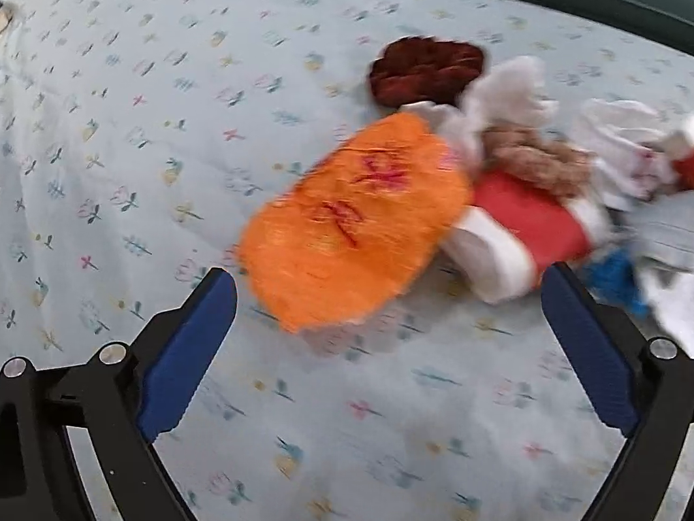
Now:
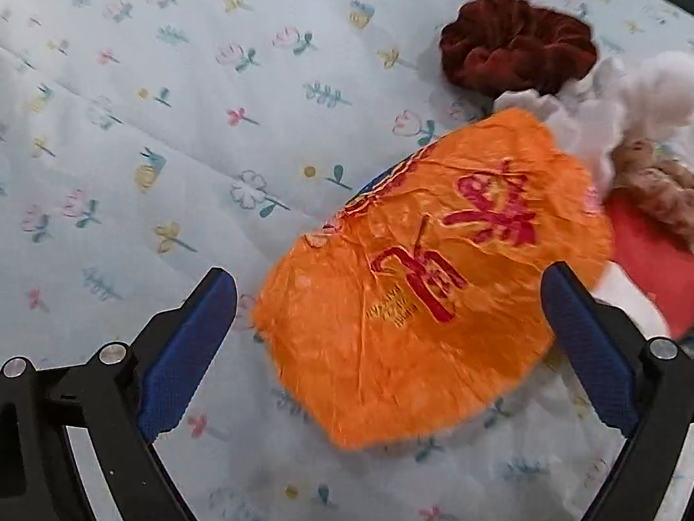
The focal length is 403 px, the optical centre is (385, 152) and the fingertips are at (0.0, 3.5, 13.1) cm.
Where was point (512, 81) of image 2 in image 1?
[412, 96]
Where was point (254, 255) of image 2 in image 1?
[240, 219]
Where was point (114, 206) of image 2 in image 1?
[148, 196]
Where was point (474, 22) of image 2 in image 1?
[393, 58]
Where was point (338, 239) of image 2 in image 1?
[290, 201]
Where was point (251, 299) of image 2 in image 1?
[237, 247]
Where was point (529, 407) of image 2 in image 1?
[436, 327]
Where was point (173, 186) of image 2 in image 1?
[188, 181]
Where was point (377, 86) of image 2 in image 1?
[324, 110]
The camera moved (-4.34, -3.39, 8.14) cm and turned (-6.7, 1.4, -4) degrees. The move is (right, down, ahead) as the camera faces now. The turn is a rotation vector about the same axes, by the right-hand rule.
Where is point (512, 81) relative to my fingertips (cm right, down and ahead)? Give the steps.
Same point in image 1: (412, 96)
Lens distortion: small
Corrected for the turn = (412, 96) rotated by (6.7, -1.4, 4) degrees = (408, 49)
Parallax in x = 408 - 512 = -104 px
Pixels from centre = 408 - 385 = 23 px
Depth = (focal length * move right - pixels from centre * move ahead) / parallax = (403 * (-4.34) - 23 * 8.14) / (-104) = (-1749.02 - 187.22) / (-104) = -1936.24 / (-104) = 18.6 cm
Right of the camera: about 6.2 cm
Down from the camera: about -3.5 cm
Offset = (right, down, depth) - fingertips = (6.2, -3.5, 18.6) - (0.0, 3.5, 13.1) = (6.2, -7.0, 5.5) cm
Between the fingers? no
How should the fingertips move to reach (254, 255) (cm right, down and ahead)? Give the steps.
Same point in image 1: (240, 219)
Lens distortion: small
Corrected for the turn = (240, 219) rotated by (6.7, -1.4, 4) degrees = (228, 161)
Parallax in y = 161 - 255 = -94 px
Pixels from centre = 161 - 152 = 9 px
Depth = (focal length * move down - pixels from centre * move ahead) / parallax = (403 * (-3.39) - 9 * 8.14) / (-94) = (-1366.17 - 73.26) / (-94) = -1439.43 / (-94) = 15.3 cm
Right of the camera: about -5.3 cm
Down from the camera: about 4.1 cm
Offset = (right, down, depth) - fingertips = (-5.3, 4.1, 15.3) - (0.0, 3.5, 13.1) = (-5.3, 0.6, 2.2) cm
Between the fingers? no
